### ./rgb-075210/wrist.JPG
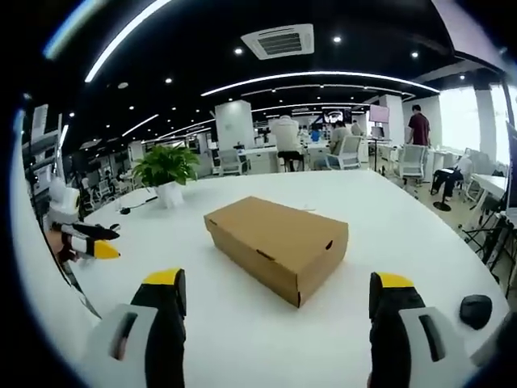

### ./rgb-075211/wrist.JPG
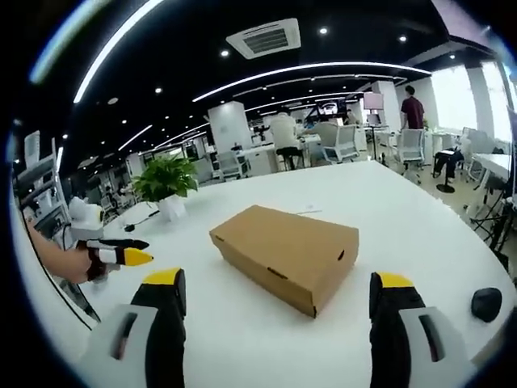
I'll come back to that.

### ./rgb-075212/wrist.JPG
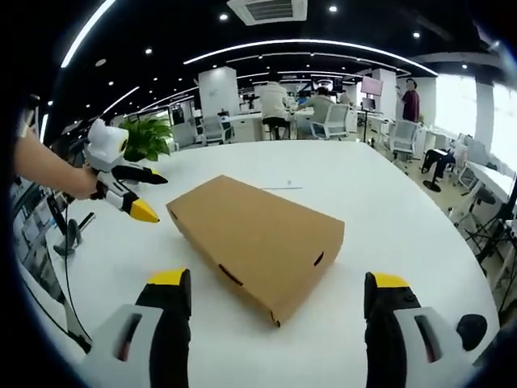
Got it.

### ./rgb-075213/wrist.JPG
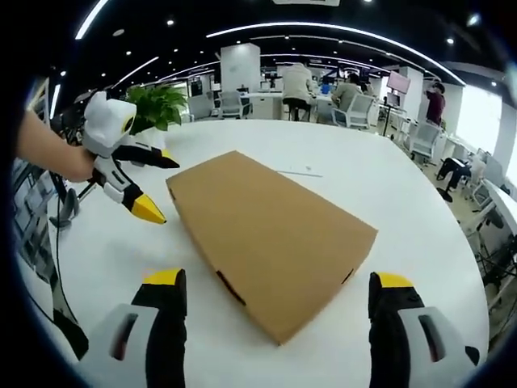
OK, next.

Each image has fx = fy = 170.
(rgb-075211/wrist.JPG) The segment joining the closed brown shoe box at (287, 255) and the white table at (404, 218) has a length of 384 mm.
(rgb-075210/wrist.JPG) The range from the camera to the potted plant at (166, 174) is 696 mm.
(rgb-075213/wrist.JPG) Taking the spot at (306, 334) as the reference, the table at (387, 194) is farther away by 219 mm.
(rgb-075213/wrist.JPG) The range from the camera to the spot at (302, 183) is 407 mm.
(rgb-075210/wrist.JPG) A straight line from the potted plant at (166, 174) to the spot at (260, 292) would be 703 mm long.
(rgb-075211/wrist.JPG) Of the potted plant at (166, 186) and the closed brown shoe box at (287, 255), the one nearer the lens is the closed brown shoe box.
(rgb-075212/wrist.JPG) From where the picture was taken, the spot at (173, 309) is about 61 mm away.
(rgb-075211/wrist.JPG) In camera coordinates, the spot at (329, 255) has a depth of 235 mm.
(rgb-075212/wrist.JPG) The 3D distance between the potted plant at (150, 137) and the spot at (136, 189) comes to 257 mm.
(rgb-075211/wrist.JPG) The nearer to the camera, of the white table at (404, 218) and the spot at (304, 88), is the white table at (404, 218).
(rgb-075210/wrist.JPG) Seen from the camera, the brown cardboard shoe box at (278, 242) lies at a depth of 265 mm.
